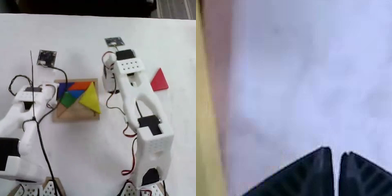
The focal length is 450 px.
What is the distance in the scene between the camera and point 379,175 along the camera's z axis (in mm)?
113

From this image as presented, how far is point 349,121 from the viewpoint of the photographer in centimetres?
16.2

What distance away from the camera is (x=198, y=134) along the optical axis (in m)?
0.167

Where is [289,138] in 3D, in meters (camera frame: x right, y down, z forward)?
(-0.001, 0.015, 0.168)

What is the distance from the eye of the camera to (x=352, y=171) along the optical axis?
0.118m

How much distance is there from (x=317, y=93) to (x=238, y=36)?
3.3 cm

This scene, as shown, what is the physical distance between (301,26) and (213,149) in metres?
0.056

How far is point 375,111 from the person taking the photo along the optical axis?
0.159 m

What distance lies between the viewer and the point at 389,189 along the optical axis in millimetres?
108

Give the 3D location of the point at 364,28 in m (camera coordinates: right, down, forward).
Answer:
(0.023, -0.023, 0.148)

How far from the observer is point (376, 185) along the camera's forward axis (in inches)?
4.33

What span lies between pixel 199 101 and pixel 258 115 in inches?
0.82

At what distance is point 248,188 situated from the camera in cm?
17.9

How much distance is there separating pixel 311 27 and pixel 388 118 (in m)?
0.042

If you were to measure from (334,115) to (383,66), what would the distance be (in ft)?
0.083

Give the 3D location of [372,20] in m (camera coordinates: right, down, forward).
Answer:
(0.026, -0.025, 0.147)

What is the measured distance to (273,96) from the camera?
16.3 cm
